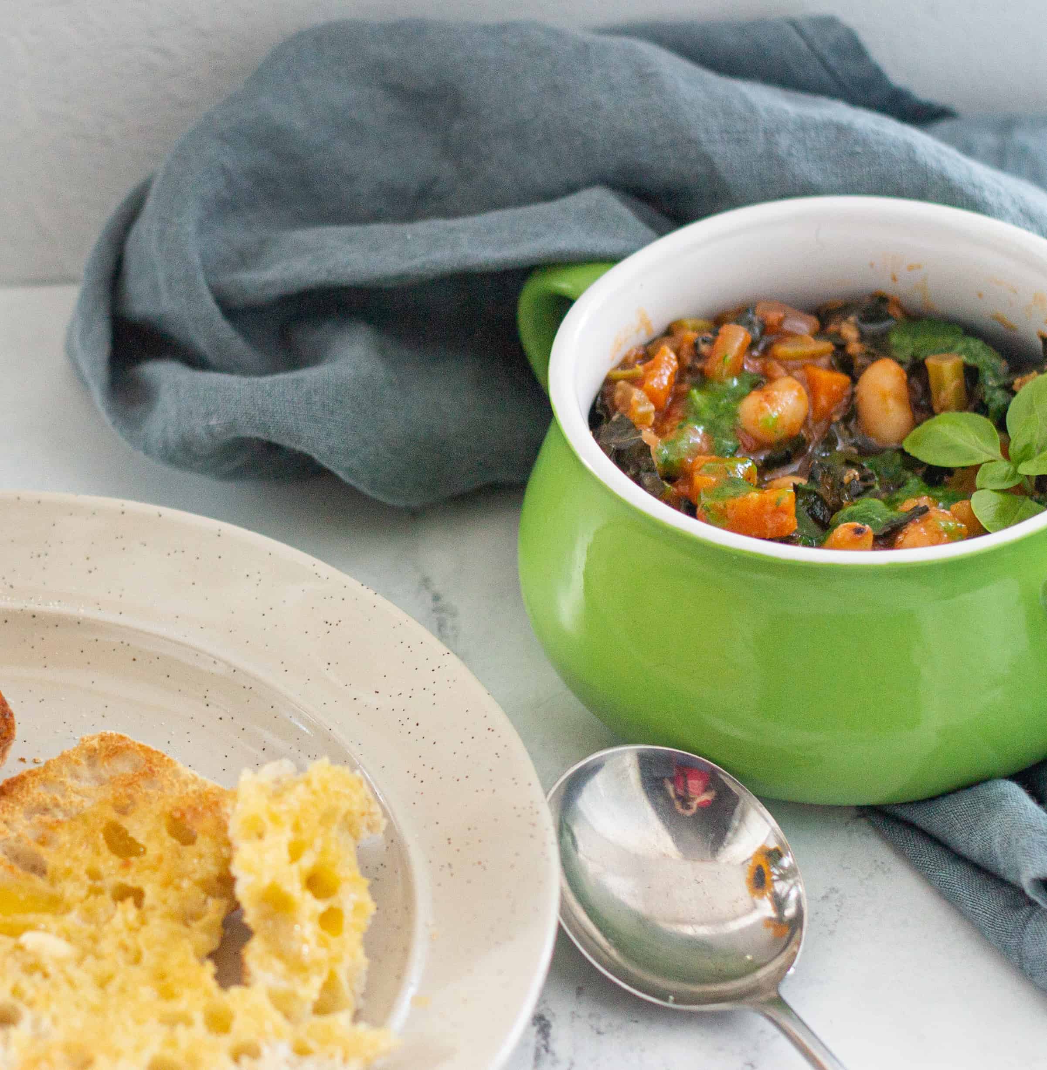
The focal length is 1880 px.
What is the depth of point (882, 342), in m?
0.420
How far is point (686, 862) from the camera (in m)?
0.368
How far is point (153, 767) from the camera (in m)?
0.361
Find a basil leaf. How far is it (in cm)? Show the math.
Pixel: (954, 440)
Opposite edges: (902, 443), (999, 439)
Size in the image = sqrt((999 - 902)**2 + (443 - 439)**2) = 97 px
True size ~ 2.0 cm
Distance from the camera = focal length * true size / size in the image = 1880 * 2.0 / 97 = 38.8 cm
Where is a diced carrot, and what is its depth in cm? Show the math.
Pixel: (754, 514)
Opposite edges: (698, 513), (796, 514)
Size in the image = sqrt((796 - 698)**2 + (514 - 513)**2) = 98 px
True size ~ 1.9 cm
Distance from the camera = focal length * true size / size in the image = 1880 * 1.9 / 98 = 36.4 cm
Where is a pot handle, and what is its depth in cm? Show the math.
Pixel: (550, 308)
Opposite edges: (527, 358), (572, 264)
Size in the image = sqrt((572 - 527)**2 + (358 - 264)**2) = 104 px
True size ~ 2.4 cm
Distance from the camera = focal length * true size / size in the image = 1880 * 2.4 / 104 = 43.4 cm
